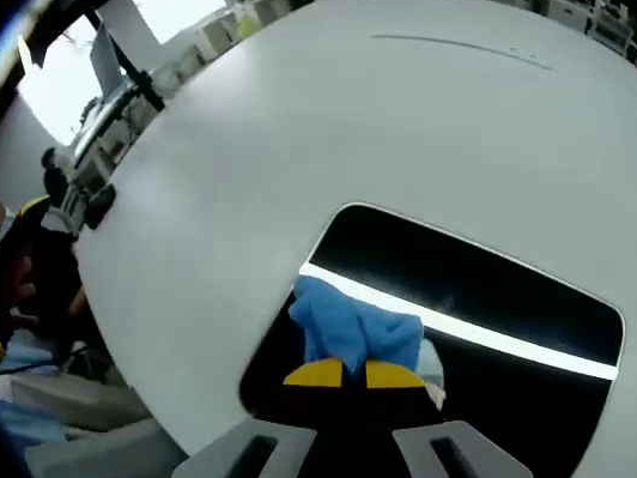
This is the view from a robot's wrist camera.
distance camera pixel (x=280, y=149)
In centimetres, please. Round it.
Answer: Roughly 24 cm
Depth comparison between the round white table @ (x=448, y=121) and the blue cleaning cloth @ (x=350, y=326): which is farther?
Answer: The round white table
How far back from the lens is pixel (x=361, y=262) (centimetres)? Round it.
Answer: Roughly 15 cm
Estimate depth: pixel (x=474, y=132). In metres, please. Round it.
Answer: Roughly 0.18 m
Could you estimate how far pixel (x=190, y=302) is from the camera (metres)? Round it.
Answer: Roughly 0.19 m
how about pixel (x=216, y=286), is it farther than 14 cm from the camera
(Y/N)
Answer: Y
